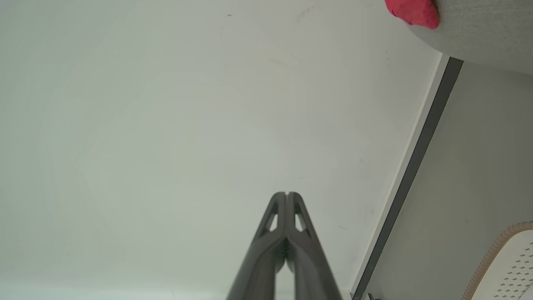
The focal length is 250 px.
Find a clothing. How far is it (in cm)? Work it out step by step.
Location: (409, 4)
Endpoints: (387, 7), (436, 7)
Apparent size = 436 - 387 = 49 px
True size: about 5.5 cm
Distance = focal length * true size / apparent size = 250 * 5.5 / 49 = 28.1 cm
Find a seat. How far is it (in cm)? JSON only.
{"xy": [519, 31], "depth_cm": 19.0}
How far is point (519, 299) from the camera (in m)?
0.404
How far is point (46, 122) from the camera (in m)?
0.619
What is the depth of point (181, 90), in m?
0.610
